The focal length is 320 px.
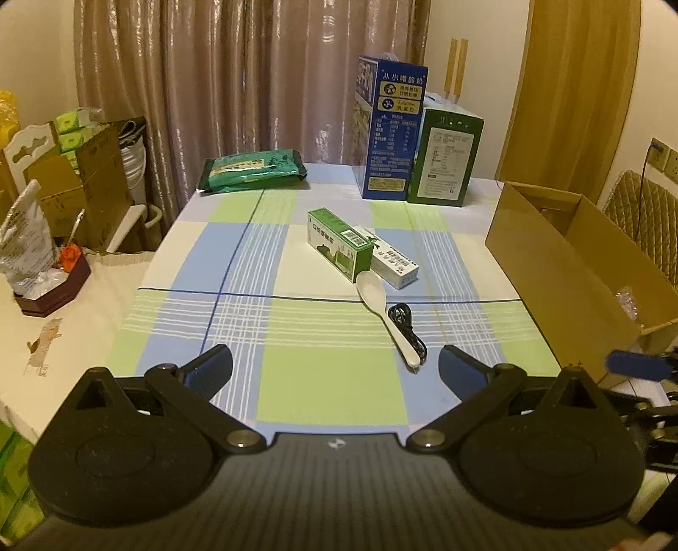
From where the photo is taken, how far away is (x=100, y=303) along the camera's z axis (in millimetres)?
693

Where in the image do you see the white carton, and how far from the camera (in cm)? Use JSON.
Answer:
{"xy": [392, 263], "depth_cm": 43.3}

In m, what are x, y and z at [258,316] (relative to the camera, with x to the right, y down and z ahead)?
(-0.096, 0.056, 0.379)

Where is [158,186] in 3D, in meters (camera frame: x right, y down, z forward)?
(-0.955, -0.452, 1.462)

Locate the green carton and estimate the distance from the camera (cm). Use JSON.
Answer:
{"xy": [339, 246], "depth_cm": 42.7}

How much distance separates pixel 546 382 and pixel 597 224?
0.575 meters

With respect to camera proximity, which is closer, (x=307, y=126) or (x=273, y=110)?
(x=273, y=110)

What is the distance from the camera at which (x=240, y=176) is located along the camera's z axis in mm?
598

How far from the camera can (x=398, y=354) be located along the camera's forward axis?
0.350 metres

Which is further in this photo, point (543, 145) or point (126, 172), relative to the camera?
point (126, 172)

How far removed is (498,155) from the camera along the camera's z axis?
2.520 feet

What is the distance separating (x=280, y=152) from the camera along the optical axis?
65.8 centimetres

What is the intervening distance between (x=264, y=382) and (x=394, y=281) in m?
0.220

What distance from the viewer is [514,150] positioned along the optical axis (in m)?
0.730

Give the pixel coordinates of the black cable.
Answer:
[407, 331]

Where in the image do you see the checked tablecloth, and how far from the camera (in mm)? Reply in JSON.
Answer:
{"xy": [331, 382], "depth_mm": 318}

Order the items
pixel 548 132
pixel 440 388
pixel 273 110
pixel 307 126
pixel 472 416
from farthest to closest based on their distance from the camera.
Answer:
pixel 307 126 → pixel 273 110 → pixel 548 132 → pixel 440 388 → pixel 472 416

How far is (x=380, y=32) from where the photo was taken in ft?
3.726

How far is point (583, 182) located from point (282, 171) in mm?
969

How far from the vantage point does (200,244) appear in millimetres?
474

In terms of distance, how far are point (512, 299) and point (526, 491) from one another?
45.9 centimetres

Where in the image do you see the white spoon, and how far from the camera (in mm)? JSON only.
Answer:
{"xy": [382, 314], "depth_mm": 390}
